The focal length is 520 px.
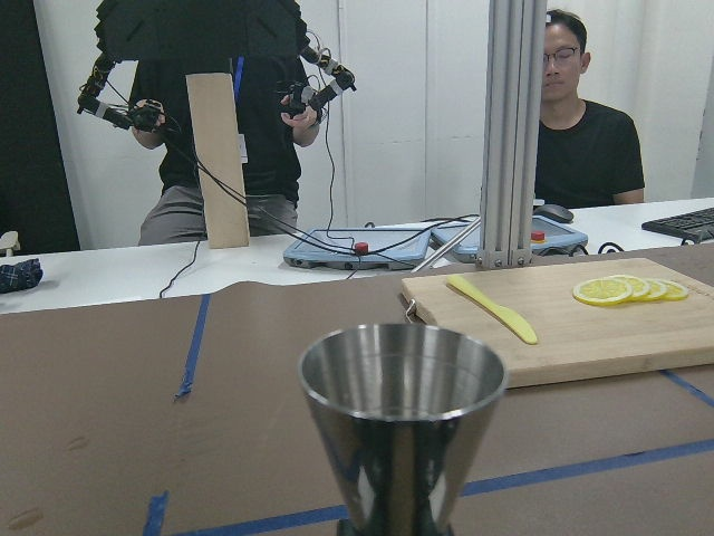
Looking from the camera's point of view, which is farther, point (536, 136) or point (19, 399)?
point (536, 136)

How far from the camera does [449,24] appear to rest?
8.036ft

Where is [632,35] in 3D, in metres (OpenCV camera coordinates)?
(1.255, -1.078, 2.363)

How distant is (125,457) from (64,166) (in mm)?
2274

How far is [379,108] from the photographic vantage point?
8.242 ft

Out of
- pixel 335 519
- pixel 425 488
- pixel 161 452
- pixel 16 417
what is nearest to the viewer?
pixel 425 488

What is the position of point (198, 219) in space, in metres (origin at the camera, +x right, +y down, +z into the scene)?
(-0.446, -0.144, 1.452)

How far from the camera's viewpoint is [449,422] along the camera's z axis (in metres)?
0.109

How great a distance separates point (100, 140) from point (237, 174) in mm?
1396

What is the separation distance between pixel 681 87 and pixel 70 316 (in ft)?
8.257

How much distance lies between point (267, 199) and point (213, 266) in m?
0.500

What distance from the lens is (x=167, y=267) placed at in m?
1.119

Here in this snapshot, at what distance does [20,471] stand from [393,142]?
2.388m

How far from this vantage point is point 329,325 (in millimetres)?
558

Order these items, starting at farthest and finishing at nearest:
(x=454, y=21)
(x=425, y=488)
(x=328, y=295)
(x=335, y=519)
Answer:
(x=454, y=21) → (x=328, y=295) → (x=335, y=519) → (x=425, y=488)

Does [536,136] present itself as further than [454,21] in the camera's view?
No

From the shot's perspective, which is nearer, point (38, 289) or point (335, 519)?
point (335, 519)

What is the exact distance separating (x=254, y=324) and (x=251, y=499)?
266 millimetres

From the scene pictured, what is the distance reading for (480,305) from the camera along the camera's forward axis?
0.543 meters

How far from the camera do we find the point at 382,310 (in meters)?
0.586

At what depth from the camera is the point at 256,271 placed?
106.9 centimetres

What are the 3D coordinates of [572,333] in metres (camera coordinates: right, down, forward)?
(0.198, 0.057, 0.476)

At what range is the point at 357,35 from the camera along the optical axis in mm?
2388
